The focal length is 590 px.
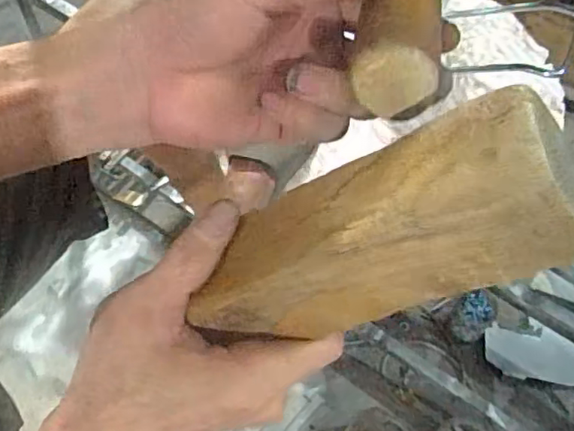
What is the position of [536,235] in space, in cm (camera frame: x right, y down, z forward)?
(7.7, 0.6, 18.3)

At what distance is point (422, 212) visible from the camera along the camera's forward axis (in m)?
0.190

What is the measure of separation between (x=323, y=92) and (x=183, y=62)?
0.063 metres

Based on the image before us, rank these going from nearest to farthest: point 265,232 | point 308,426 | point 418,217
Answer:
point 418,217, point 265,232, point 308,426

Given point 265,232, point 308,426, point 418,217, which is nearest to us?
point 418,217

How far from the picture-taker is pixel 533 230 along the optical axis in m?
0.181

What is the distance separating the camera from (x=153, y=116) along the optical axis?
0.890 feet

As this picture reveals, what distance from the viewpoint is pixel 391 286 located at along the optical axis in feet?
0.710

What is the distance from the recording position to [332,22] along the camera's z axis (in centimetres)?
28.6

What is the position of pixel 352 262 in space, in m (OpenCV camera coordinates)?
(0.023, 0.017, 0.209)

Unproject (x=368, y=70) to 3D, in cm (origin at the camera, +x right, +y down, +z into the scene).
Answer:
(3.1, -5.4, 22.3)

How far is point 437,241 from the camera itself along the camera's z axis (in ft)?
0.635

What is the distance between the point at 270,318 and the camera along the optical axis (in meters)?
0.246

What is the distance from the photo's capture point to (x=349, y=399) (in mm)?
1409

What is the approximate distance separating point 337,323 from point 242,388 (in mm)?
48

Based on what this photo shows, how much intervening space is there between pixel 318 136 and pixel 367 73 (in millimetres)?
47

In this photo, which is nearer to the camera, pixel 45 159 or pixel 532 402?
pixel 45 159

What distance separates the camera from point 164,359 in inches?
9.63

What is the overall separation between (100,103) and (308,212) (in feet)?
0.373

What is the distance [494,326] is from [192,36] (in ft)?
4.657

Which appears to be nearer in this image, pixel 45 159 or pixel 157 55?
pixel 157 55

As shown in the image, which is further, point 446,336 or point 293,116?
point 446,336

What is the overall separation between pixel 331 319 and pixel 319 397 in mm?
1255
